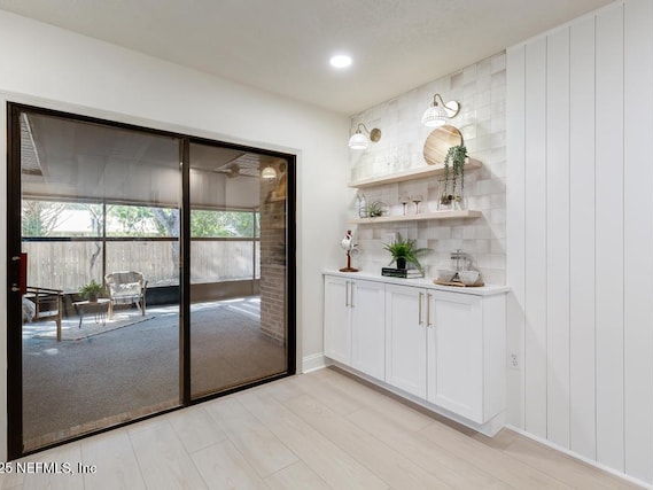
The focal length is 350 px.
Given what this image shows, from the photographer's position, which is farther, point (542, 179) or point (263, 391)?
point (263, 391)

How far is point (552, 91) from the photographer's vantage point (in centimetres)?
219

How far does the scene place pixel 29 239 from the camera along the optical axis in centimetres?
221

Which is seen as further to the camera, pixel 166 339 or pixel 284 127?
pixel 284 127

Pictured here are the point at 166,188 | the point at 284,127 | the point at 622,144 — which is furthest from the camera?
the point at 284,127

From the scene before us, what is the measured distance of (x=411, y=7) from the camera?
2013mm

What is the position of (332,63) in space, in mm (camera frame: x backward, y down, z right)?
(-2666, -1399, 46)

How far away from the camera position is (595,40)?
2.00 metres

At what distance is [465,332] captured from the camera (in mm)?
2287

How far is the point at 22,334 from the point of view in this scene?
2170 mm

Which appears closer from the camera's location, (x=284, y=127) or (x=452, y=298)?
(x=452, y=298)

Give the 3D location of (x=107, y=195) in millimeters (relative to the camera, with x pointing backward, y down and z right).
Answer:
(-2458, -345, -1532)

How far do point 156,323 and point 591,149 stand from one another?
320cm

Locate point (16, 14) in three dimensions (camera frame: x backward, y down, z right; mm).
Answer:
(-2117, -1381, -1853)

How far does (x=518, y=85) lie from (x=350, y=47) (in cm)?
120

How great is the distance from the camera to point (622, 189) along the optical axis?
1.90 meters

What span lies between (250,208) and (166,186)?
72 centimetres

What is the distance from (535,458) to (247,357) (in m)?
2.30

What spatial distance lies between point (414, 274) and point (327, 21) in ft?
6.34

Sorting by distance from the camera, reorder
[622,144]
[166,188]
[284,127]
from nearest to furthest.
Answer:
[622,144] < [166,188] < [284,127]

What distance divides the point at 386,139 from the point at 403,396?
235 centimetres

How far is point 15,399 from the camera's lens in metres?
2.12

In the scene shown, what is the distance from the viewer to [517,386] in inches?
92.2
